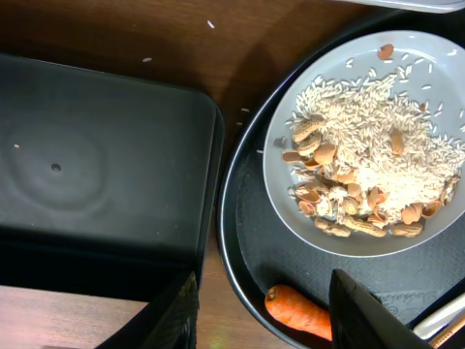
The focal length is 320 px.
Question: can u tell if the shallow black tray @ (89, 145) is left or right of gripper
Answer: The shallow black tray @ (89, 145)? left.

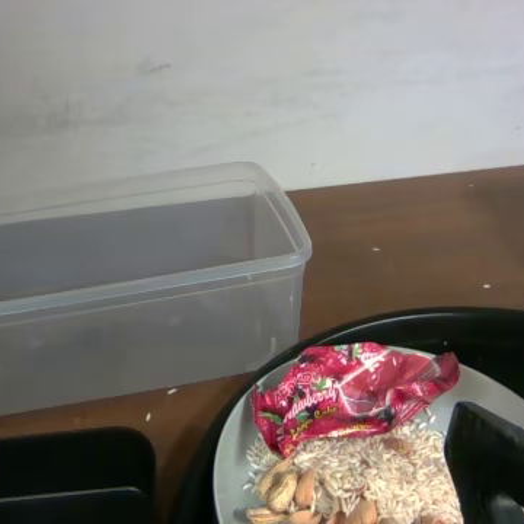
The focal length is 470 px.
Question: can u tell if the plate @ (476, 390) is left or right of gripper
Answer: The plate @ (476, 390)? right.

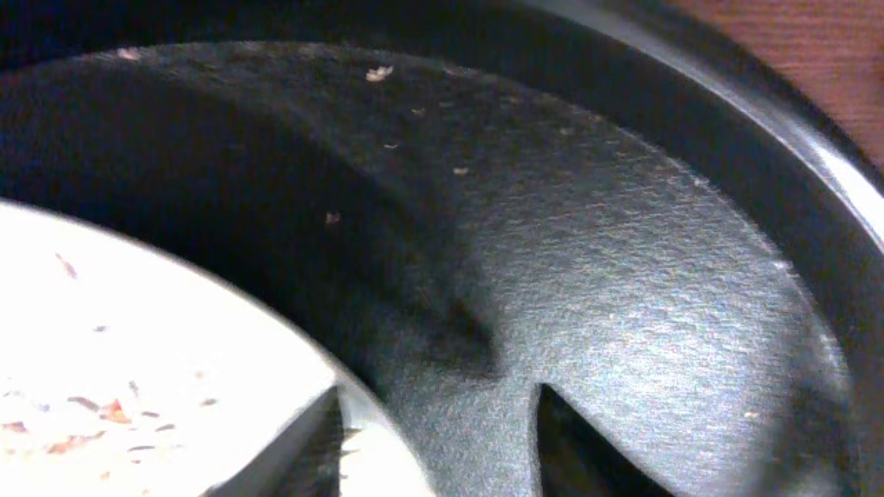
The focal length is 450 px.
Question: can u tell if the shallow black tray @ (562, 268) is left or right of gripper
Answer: The shallow black tray @ (562, 268)? right.

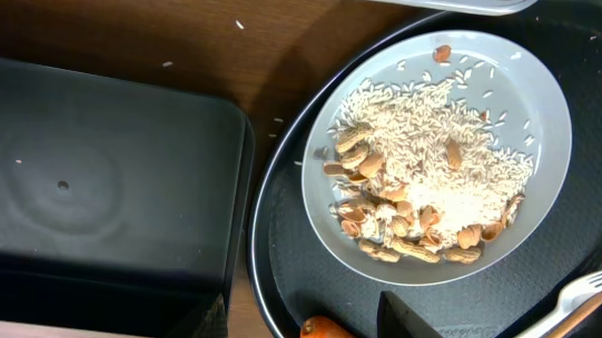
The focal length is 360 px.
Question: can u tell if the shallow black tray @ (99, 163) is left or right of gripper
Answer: The shallow black tray @ (99, 163)? left.

